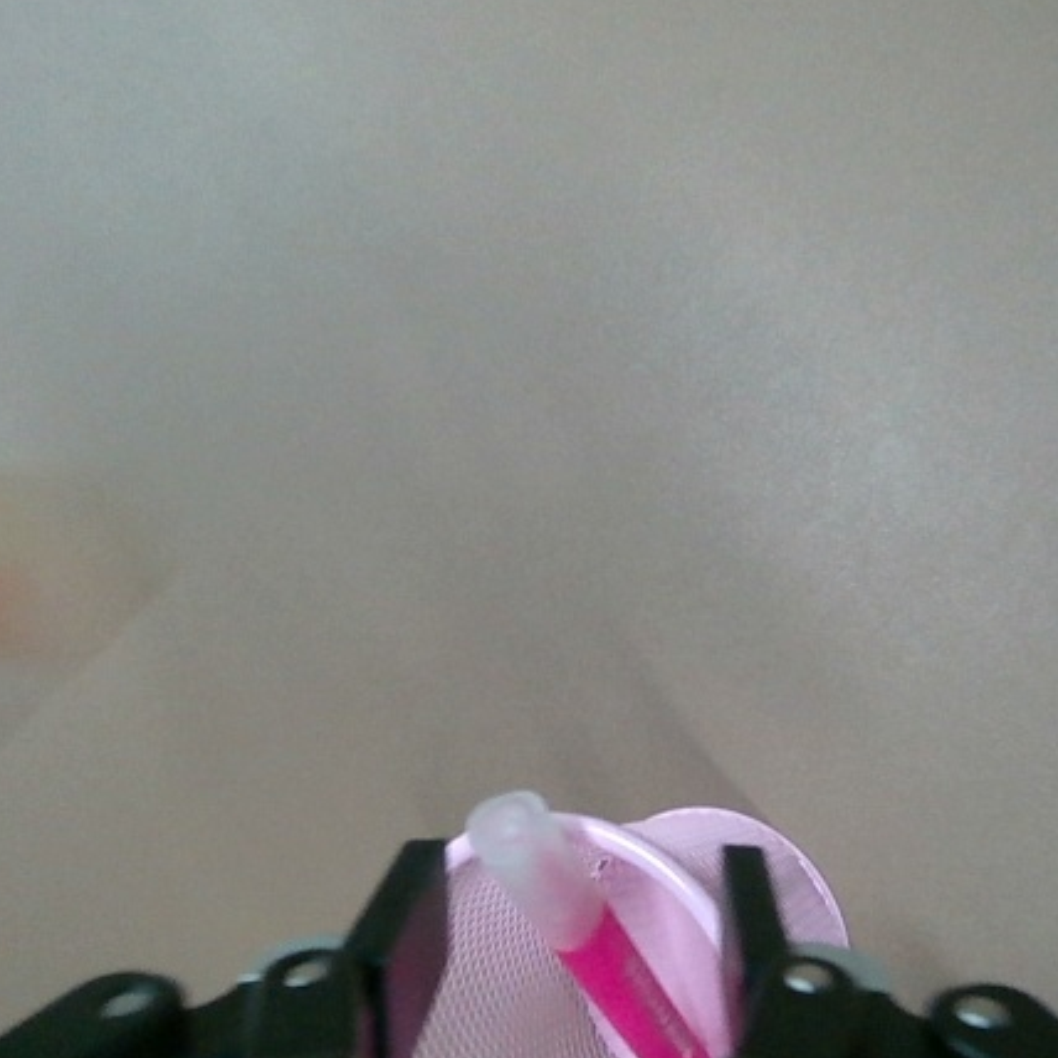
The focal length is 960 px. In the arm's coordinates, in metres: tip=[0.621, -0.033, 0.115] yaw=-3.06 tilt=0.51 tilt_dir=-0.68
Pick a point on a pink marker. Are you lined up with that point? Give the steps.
Pink marker: at (520, 844)
Spot straight below the gripper: (696, 903)
Error right in the image ≈ -0.013 m
Error up in the image ≈ 0.015 m
Image right, in the arm's axes = (cos(yaw), sin(yaw)) = (cos(-3.06), sin(-3.06)) = (-0.997, -0.082)
Image up, in the arm's axes = (-sin(yaw), cos(yaw)) = (0.082, -0.997)
Move = error right × image right + error up × image up = -0.013 × (-0.997, -0.082) + 0.015 × (0.082, -0.997) = (0.014, -0.014) m
Target = tip + move = (0.621, -0.033) + (0.014, -0.014) = (0.635, -0.047) m
Distance to move = √(0.014² + (-0.014)²) = 0.01980 m
Lined up (within 0.02 m)? 0.01980 < 0.02, so yes
